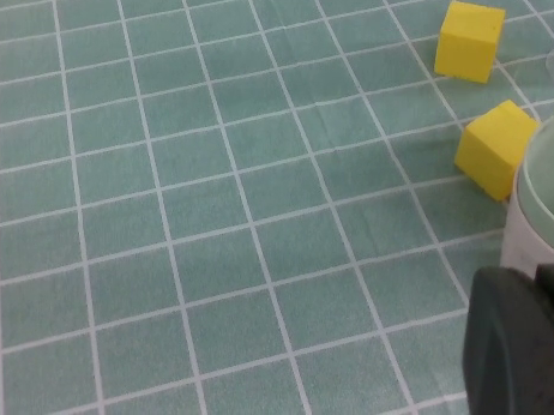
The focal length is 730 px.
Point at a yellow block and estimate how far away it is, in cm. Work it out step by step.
Location: (492, 145)
Edge pixels: (478, 184), (511, 101)
Size in the image = sqrt((511 - 478)^2 + (184 - 101)^2) = 89 px
Real size ≈ 5.3 cm
Depth = focal length * real size / size in the image = 730 * 5.3 / 89 = 43.5 cm
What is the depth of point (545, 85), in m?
0.495
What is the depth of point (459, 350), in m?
0.375
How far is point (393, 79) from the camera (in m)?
0.507
